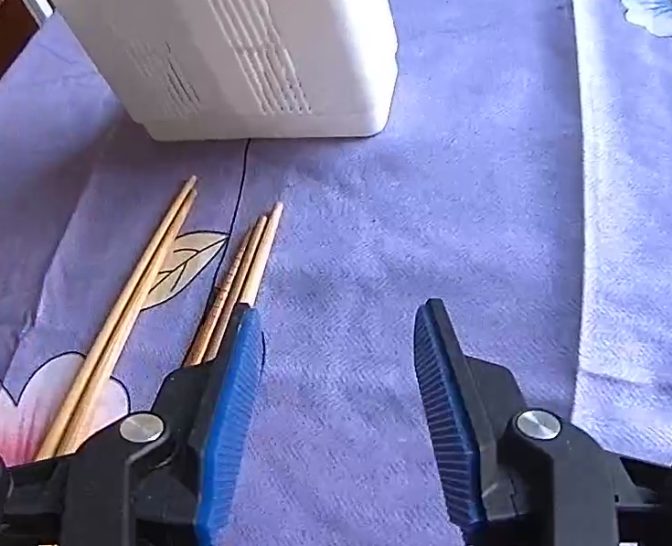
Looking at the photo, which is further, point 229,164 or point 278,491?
point 229,164

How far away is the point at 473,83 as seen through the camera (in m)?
0.249

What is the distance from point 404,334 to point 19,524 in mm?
149

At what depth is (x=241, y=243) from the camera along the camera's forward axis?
23.7 cm

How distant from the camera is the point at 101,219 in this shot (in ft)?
0.878

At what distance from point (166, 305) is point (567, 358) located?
6.22 inches

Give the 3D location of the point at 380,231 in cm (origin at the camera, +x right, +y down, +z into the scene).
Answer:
(1.8, -1.6, 22.2)

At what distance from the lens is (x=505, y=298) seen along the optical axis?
7.60 inches

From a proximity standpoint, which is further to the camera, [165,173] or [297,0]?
[165,173]

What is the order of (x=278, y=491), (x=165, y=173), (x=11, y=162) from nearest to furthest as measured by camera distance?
1. (x=278, y=491)
2. (x=165, y=173)
3. (x=11, y=162)

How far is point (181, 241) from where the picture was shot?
24.6cm

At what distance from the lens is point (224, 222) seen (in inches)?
9.68

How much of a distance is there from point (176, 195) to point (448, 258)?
0.439 ft

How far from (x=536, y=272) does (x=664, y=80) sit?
0.122 metres

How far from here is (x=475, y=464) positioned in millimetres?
78

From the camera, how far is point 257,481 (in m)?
0.183

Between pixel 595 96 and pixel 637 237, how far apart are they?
7.6cm

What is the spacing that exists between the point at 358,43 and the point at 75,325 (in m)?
0.174

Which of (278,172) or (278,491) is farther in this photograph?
(278,172)

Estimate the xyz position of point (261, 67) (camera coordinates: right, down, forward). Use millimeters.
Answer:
(-31, -84, 219)

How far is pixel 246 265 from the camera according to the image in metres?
0.225

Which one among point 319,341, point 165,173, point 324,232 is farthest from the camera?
point 165,173

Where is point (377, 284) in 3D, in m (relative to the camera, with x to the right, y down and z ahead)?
(0.015, 0.005, 0.210)
